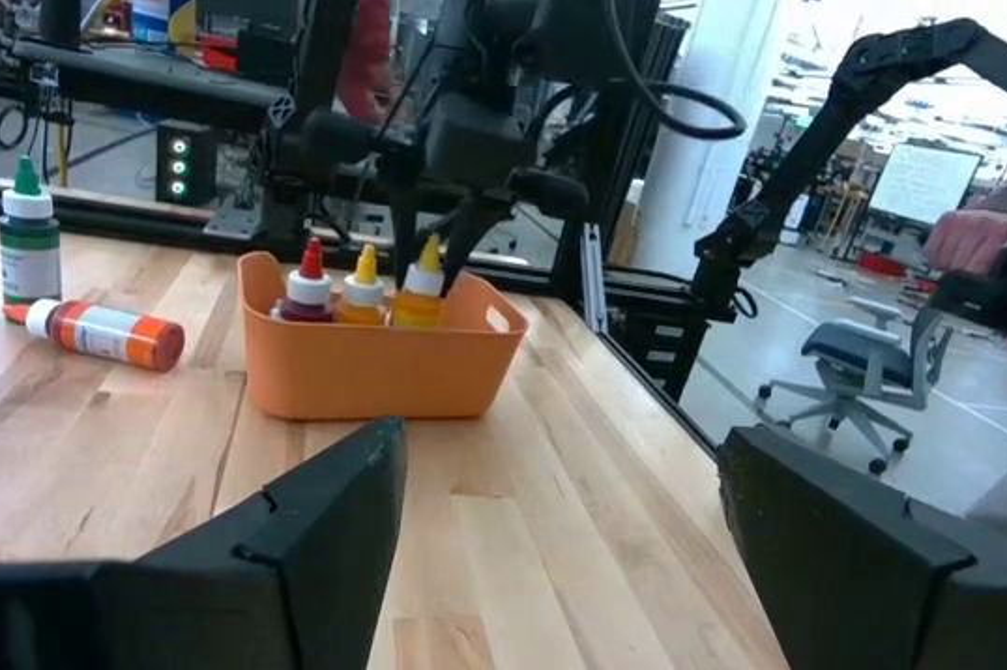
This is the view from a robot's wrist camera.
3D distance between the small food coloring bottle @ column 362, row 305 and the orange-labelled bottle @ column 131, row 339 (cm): 16.3
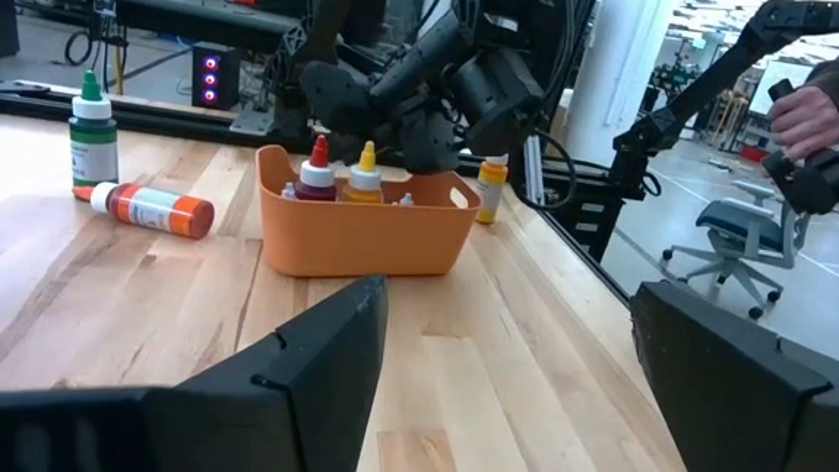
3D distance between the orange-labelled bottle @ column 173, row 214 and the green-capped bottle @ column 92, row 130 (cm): 12.0
